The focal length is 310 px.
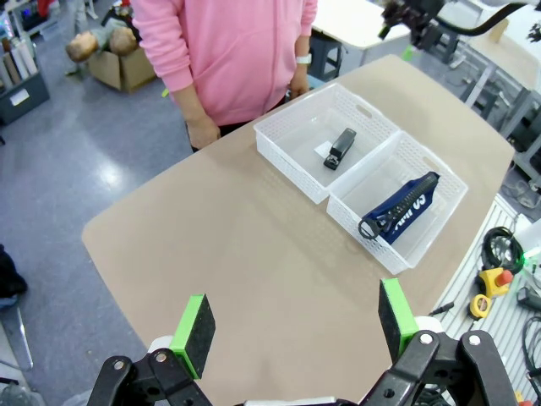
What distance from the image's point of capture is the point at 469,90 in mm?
2247

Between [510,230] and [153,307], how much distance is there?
1063mm

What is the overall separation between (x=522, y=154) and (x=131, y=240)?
2.785 metres

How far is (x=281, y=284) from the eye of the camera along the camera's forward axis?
21.36 inches

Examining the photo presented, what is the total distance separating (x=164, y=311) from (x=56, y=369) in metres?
1.229

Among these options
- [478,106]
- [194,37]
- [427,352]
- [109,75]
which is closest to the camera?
[427,352]

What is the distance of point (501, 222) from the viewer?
83.3 centimetres

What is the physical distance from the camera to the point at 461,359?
0.080m

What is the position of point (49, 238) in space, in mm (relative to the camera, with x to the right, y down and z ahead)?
(-1288, 178, 1446)

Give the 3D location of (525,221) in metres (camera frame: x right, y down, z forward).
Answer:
(0.902, 0.046, 0.826)

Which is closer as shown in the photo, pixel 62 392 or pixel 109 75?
pixel 62 392

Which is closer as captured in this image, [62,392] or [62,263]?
[62,392]

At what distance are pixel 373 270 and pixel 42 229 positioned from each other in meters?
1.800

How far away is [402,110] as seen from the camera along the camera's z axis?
2.765 ft

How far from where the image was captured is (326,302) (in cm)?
53.1

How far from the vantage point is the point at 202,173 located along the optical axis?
649 millimetres

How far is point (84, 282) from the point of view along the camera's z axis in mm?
1350

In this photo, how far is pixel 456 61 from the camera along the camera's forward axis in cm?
292.6

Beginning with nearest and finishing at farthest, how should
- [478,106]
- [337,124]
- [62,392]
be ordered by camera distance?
[337,124] → [62,392] → [478,106]

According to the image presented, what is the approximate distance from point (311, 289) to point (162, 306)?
0.881 feet

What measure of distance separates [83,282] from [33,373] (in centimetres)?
59.7

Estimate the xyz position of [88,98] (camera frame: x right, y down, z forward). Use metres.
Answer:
(-1.482, -0.886, 2.063)

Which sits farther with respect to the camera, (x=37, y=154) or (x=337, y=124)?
(x=37, y=154)
